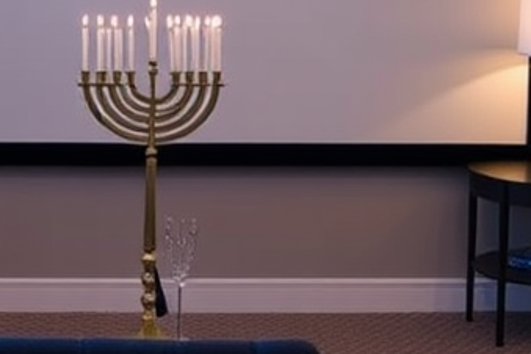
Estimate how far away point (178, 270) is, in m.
3.471
